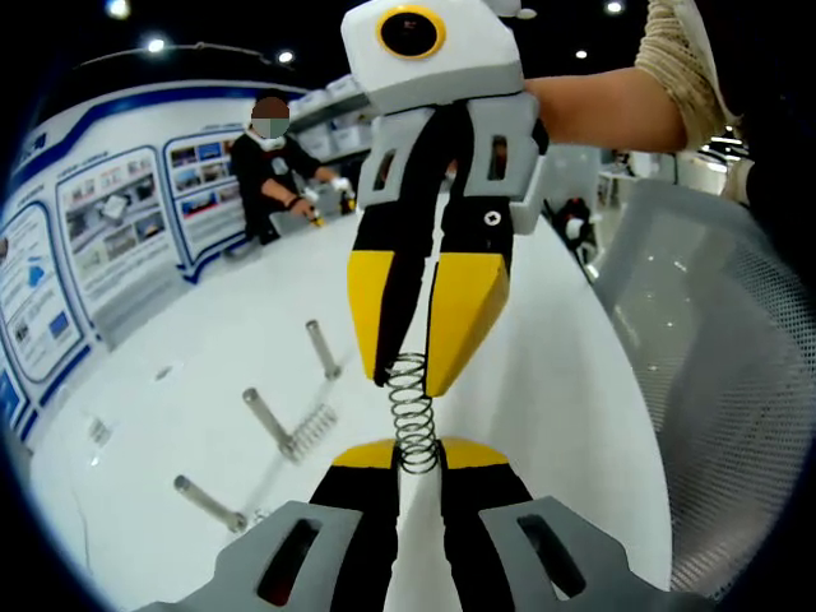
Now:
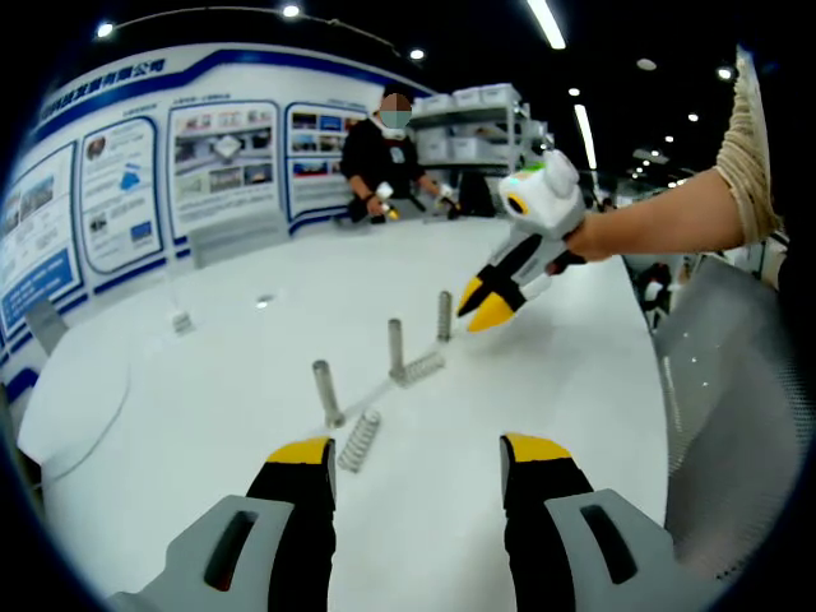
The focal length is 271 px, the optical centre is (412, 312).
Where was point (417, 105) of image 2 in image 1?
[293, 107]
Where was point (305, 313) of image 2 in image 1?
[196, 382]
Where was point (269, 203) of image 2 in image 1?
[167, 253]
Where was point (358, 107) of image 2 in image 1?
[235, 126]
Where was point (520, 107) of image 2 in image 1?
hidden
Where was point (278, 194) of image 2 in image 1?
[174, 241]
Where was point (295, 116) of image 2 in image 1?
[173, 154]
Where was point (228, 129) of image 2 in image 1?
[112, 188]
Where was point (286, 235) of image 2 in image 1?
[187, 283]
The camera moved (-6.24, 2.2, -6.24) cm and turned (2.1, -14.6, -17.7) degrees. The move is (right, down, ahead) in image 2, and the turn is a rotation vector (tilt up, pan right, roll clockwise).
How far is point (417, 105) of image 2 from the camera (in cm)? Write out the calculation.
In image 1: (293, 107)
Lens distortion: too large to triangulate
Depth by eye ≈ 226.2 cm
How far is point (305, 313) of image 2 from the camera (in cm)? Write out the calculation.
In image 1: (196, 382)
Lens distortion: too large to triangulate
Depth by eye ≈ 38.7 cm
